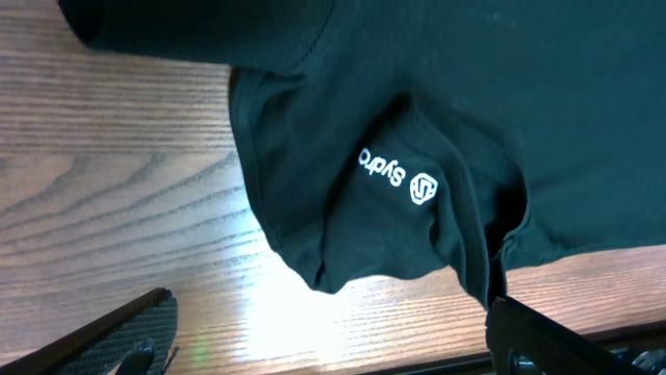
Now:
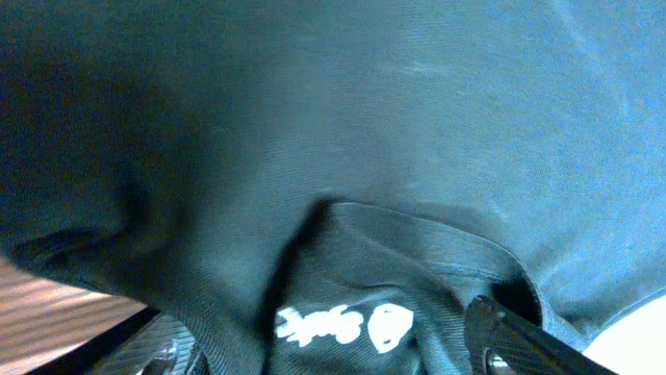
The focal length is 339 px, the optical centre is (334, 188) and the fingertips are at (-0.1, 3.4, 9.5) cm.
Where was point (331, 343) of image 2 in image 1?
[386, 181]
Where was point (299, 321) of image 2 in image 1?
[370, 158]
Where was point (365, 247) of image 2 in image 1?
[425, 126]
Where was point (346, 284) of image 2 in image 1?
[404, 143]
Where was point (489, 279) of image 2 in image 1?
[497, 183]
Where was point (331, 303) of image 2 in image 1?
[391, 154]
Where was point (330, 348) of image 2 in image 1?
[384, 185]
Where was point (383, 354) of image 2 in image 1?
[414, 204]
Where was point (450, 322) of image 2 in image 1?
[463, 201]
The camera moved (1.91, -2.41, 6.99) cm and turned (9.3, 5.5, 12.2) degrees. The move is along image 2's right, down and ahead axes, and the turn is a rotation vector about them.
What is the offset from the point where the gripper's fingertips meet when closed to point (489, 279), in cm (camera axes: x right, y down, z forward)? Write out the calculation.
Match in image 1: (497, 183)
Lens distortion: small
Without the rotation = (497, 183) rotated by (-9.3, -5.5, -12.2) degrees = (460, 207)
Shift in y = 207 - 279 = -72 px
Pixels from centre = 207 - 188 = 19 px
Depth = (focal length * move down - pixels from centre * move ahead) / shift = (339 * (-2.41) - 19 * 6.99) / (-72) = (-816.99 - 132.81) / (-72) = -949.8 / (-72) = 13.2 cm
Right of the camera = (x - centre x) * depth / focal length = (489 - 334) * 13.2 / 339 = 6.0 cm
Down from the camera = (y - centre y) * depth / focal length = (279 - 188) * 13.2 / 339 = 3.5 cm
Offset = (right, down, depth) - fingertips = (6.0, 3.5, 13.2) - (-0.1, 3.4, 9.5) = (6.1, 0.1, 3.7) cm
Between the fingers? no
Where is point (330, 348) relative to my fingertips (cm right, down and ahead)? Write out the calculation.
Match in image 1: (384, 185)
Lens distortion: small
Without the rotation = (384, 185) rotated by (-9.3, -5.5, -12.2) degrees = (356, 233)
Shift in y = 233 - 348 = -115 px
Pixels from centre = 233 - 188 = 45 px
Depth = (focal length * move down - pixels from centre * move ahead) / shift = (339 * (-2.41) - 45 * 6.99) / (-115) = (-816.99 - 314.55) / (-115) = -1131.54 / (-115) = 9.8 cm
Right of the camera = (x - centre x) * depth / focal length = (330 - 334) * 9.8 / 339 = -0.1 cm
Down from the camera = (y - centre y) * depth / focal length = (348 - 188) * 9.8 / 339 = 4.6 cm
Offset = (right, down, depth) - fingertips = (-0.1, 4.6, 9.8) - (-0.1, 3.4, 9.5) = (0.0, 1.2, 0.3) cm
Between the fingers? maybe
